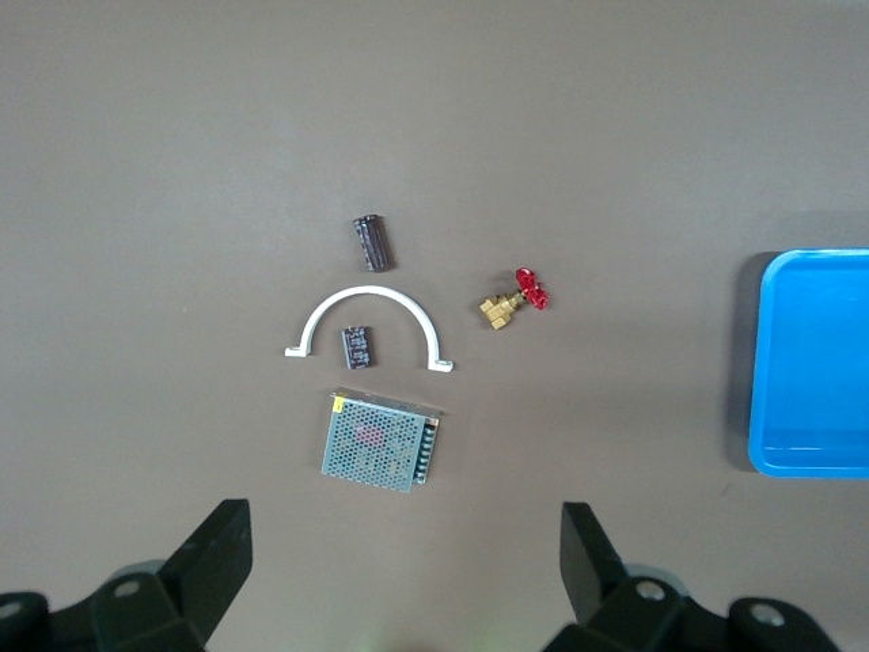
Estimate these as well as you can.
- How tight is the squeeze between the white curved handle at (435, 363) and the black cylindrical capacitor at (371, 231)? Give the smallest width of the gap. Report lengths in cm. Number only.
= 1.9
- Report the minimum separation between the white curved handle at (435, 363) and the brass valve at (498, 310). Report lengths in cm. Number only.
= 5.8
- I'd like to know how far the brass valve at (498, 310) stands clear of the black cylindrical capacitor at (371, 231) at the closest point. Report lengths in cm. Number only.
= 11.1
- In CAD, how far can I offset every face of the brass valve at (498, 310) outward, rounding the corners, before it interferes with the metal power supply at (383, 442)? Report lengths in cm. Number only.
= 12.0
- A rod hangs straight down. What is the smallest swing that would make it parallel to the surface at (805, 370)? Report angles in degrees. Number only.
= 90
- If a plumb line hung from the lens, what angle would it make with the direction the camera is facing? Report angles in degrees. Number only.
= 8
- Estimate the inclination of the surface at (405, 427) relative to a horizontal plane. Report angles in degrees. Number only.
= 4
